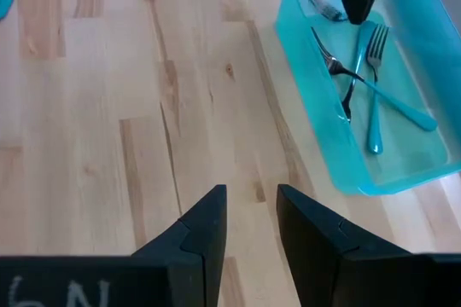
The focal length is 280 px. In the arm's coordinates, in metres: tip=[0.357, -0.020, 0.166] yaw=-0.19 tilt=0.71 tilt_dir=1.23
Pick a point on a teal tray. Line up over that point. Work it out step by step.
Teal tray: at (429, 72)
Going straight down, the gripper lands at: (218, 229)
Error right in the image ≈ 0.270 m
Error up in the image ≈ 0.197 m
Image right, in the arm's axes = (cos(yaw), sin(yaw)) = (cos(-0.19), sin(-0.19)) = (0.982, -0.189)
Image up, in the arm's axes = (-sin(yaw), cos(yaw)) = (0.189, 0.982)
Move = error right × image right + error up × image up = 0.270 × (0.982, -0.189) + 0.197 × (0.189, 0.982) = (0.302, 0.142) m
Target = tip + move = (0.357, -0.020) + (0.302, 0.142) = (0.659, 0.122) m
Distance to move = √(0.302² + 0.142²) = 0.334 m
Lined up already (within 0.02 m)? 0.334 ≥ 0.02, so no
